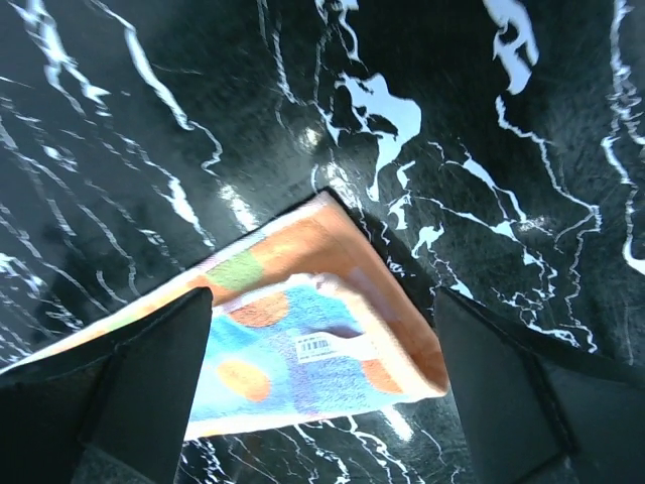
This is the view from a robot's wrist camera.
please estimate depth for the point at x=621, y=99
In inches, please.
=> 5.6 inches
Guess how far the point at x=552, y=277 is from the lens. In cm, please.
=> 18.7 centimeters
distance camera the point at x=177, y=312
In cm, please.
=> 11.8 centimeters
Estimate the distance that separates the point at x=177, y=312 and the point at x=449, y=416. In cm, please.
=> 21.5 centimeters
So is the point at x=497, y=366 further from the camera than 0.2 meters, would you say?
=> Nope
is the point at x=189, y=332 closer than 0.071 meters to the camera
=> Nope
